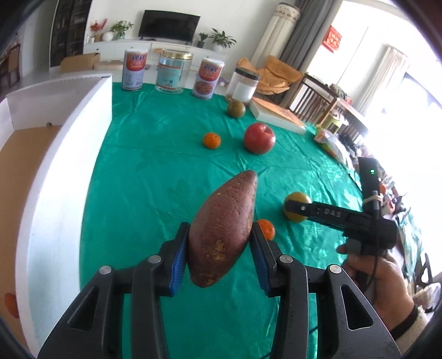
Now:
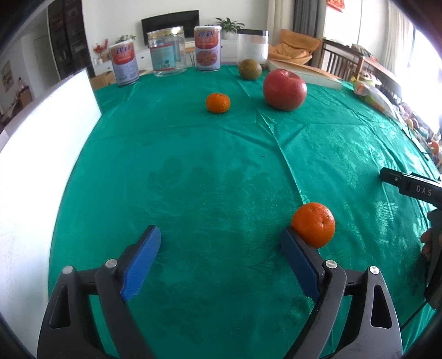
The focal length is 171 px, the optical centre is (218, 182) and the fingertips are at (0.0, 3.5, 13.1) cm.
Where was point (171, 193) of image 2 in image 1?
[185, 203]
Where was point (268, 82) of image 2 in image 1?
[250, 133]
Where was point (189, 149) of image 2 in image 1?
[193, 175]
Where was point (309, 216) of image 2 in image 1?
[262, 226]
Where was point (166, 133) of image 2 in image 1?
[174, 157]
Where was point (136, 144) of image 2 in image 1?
[152, 160]
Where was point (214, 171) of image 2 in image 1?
[210, 193]
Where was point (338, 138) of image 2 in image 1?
[288, 180]
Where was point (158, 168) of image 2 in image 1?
[174, 185]
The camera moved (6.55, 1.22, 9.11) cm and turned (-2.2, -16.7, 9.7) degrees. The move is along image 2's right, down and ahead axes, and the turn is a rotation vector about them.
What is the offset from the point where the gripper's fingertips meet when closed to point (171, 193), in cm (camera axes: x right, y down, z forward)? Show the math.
Match in image 1: (185, 203)
Lens distortion: small
Corrected for the turn = (185, 203) rotated by (2.2, 16.7, -9.7) degrees = (239, 197)
Disparity in x = 239 - 171 = 68 px
Pixels from centre = 239 - 218 = 21 px
Depth = (focal length × move right - pixels from centre × move ahead) / disparity = (171 × 6.55 - 21 × 9.11) / 68 = (1120.05 - 191.31) / 68 = 928.74 / 68 = 13.7 cm
Right of the camera = (x - centre x) × depth / focal length = (171 - 218) × 13.7 / 171 = -3.8 cm
Down from the camera = (y - centre y) × depth / focal length = (193 - 182) × 13.7 / 171 = 0.9 cm
Offset = (right, down, depth) - fingertips = (-3.8, 0.9, 13.7) - (0.0, 3.5, 13.1) = (-3.8, -2.6, 0.6) cm
Is that point where the fingertips would close? no
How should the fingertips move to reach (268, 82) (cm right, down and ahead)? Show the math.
Match in image 1: (250, 133)
Lens distortion: too large to triangulate
Estimated depth ≈ 20.1 cm
Right of the camera ≈ 7.0 cm
Down from the camera ≈ -13.8 cm
Offset = (right, down, depth) - fingertips = (7.0, -13.8, 20.1) - (0.0, 3.5, 13.1) = (7.0, -17.3, 7.0) cm
Is that point where the fingertips would close? no
